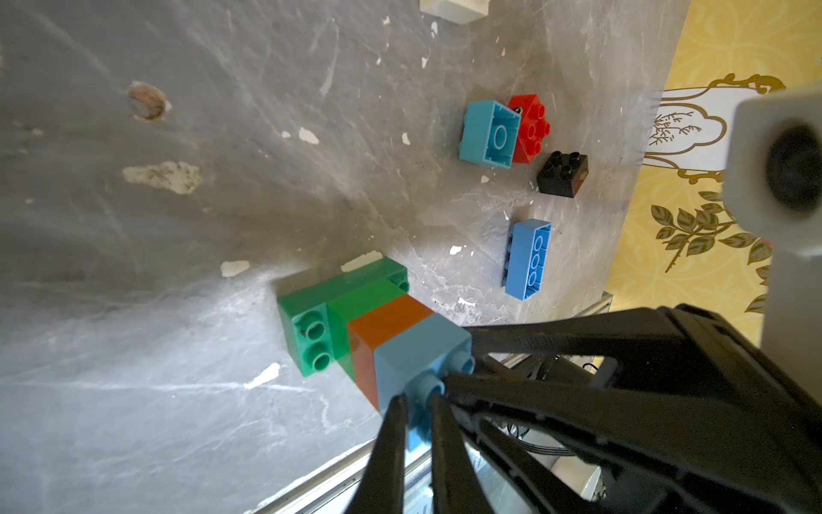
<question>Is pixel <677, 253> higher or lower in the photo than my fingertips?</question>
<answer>Higher.</answer>
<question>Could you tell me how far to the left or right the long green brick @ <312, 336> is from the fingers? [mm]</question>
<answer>Left by 45 mm.</answer>
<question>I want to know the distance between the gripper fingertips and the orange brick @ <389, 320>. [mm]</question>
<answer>36 mm.</answer>
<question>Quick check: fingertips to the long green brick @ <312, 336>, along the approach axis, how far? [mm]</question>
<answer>36 mm.</answer>
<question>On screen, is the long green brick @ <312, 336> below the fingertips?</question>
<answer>No.</answer>
